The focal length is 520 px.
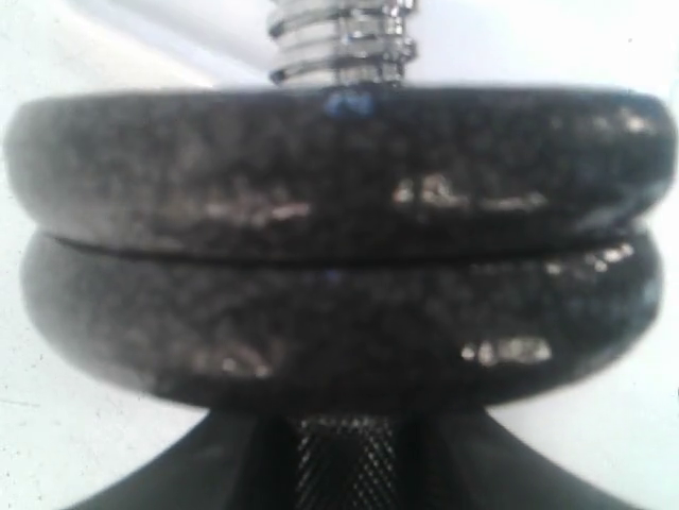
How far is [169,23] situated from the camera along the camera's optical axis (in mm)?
198

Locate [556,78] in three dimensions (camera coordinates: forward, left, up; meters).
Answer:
(0.234, -0.097, 0.068)

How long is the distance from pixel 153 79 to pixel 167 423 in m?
0.119

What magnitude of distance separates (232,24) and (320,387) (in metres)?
0.166

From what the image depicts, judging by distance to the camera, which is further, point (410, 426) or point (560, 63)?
point (560, 63)

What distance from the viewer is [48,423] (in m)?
0.155

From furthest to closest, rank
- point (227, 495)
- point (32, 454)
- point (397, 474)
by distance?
point (32, 454) > point (397, 474) > point (227, 495)

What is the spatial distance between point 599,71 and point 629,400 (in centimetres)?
14.3

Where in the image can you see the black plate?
[340, 171]

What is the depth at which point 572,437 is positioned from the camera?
200mm

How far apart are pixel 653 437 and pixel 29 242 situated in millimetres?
234

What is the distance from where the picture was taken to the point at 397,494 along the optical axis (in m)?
0.084

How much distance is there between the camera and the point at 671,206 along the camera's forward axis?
0.768 ft

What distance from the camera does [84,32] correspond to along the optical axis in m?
0.188

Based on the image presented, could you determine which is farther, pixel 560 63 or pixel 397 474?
pixel 560 63

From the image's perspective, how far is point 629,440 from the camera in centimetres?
20.5

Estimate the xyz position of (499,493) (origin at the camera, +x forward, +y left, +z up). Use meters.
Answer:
(0.061, -0.019, -0.030)

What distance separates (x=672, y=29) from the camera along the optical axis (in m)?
0.258
